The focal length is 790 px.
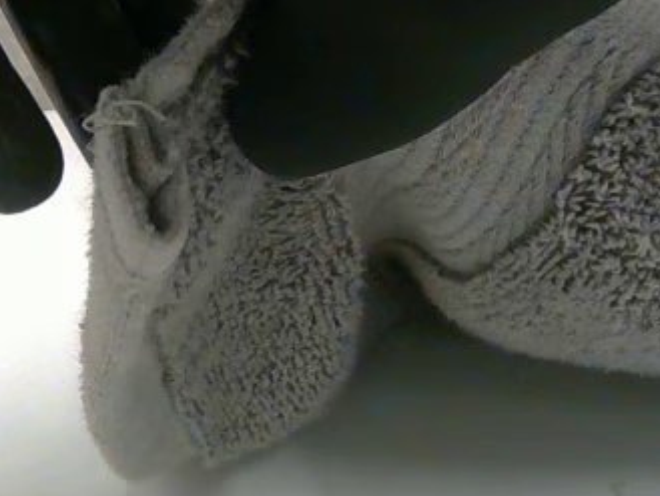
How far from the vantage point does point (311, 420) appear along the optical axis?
0.25 m

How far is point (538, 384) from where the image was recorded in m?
0.27

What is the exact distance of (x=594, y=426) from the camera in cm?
25.4

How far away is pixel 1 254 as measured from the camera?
1.223ft

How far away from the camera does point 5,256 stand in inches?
14.57

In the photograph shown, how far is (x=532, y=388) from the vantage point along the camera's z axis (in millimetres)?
271

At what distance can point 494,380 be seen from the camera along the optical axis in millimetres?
274

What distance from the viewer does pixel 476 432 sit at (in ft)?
0.82
